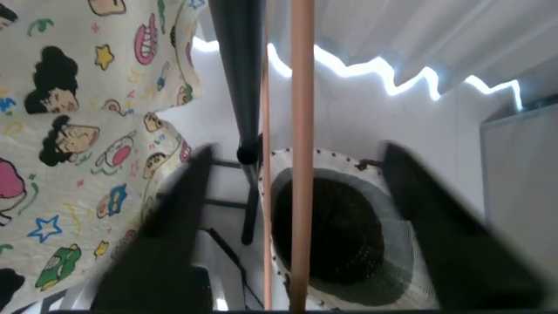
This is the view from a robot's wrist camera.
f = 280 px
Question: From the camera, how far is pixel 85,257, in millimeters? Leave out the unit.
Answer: 325

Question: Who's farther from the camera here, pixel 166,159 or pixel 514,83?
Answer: pixel 514,83

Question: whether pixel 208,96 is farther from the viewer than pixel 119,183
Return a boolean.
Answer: true

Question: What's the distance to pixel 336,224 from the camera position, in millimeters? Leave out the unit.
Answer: 1008

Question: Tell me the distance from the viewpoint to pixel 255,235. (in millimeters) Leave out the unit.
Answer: 1003

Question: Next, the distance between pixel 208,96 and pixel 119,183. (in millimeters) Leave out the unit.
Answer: 754

